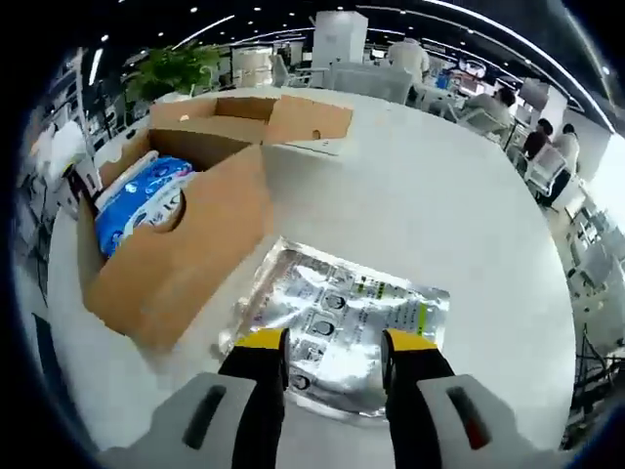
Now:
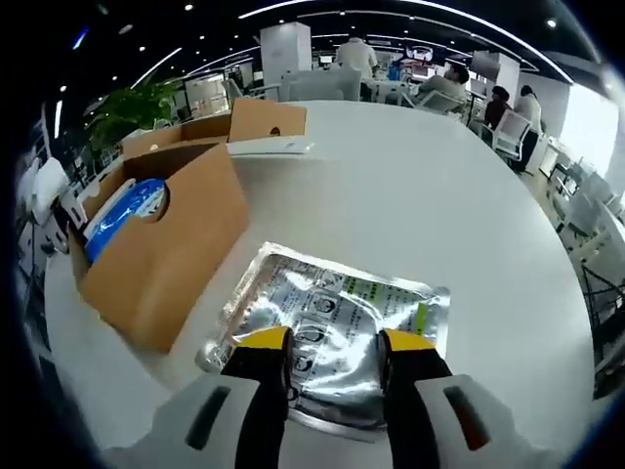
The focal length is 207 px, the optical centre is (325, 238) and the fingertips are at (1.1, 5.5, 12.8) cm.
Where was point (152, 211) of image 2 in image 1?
[168, 206]
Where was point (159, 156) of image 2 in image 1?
[186, 136]
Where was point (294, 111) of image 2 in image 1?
[339, 113]
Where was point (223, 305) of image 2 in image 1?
[238, 298]
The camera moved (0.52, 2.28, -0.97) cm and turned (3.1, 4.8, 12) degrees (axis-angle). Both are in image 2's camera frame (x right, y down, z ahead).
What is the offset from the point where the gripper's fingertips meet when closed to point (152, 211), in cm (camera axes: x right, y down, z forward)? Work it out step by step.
Match in image 1: (168, 206)
Lens distortion: too large to triangulate
Depth by eye ≈ 11.3 cm
Right of the camera ≈ -12.9 cm
Down from the camera ≈ -2.0 cm
From the fingertips = (right, down, depth) - fingertips = (-12.9, -2.0, 11.3) - (1.1, 5.5, 12.8) = (-14.0, -7.5, -1.5) cm
Between the fingers? no
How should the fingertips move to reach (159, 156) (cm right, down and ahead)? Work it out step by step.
Match in image 1: (186, 136)
Lens distortion: too large to triangulate
Depth by eye ≈ 17.0 cm
Right of the camera ≈ -19.6 cm
Down from the camera ≈ -9.7 cm
From the fingertips = (right, down, depth) - fingertips = (-19.6, -9.7, 17.0) - (1.1, 5.5, 12.8) = (-20.7, -15.2, 4.2) cm
Between the fingers? no
